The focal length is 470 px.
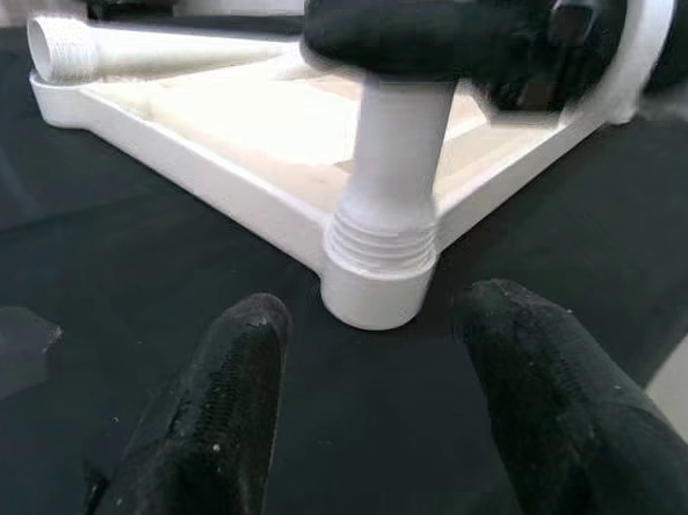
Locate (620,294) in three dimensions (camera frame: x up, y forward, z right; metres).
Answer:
(-0.022, 0.286, 0.168)

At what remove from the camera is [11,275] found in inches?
9.57

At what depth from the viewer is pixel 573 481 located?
61 millimetres

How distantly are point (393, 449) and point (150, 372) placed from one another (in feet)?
0.350

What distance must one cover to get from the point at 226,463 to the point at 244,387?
0.012 m

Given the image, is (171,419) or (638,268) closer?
(171,419)

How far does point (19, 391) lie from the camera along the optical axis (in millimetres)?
189

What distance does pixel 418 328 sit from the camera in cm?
23.5

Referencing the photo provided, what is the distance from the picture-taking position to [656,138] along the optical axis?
53.6cm

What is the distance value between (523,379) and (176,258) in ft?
0.761

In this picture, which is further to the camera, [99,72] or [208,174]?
[99,72]

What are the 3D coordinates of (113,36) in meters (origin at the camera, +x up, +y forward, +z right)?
(0.188, 0.396, -0.196)

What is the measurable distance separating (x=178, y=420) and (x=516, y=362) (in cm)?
5.0

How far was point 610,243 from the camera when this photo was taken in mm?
332

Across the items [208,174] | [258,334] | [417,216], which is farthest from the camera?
[208,174]

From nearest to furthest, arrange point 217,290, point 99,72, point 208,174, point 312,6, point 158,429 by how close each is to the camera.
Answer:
point 158,429 < point 312,6 < point 217,290 < point 208,174 < point 99,72

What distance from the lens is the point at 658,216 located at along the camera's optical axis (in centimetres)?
37.4

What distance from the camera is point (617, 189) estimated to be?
1.334 ft

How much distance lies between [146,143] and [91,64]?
11.1 centimetres

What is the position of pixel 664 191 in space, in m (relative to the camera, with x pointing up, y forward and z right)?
(0.058, 0.416, 0.285)

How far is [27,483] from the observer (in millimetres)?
160

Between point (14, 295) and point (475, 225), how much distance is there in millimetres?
272

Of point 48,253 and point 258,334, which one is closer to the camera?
point 258,334
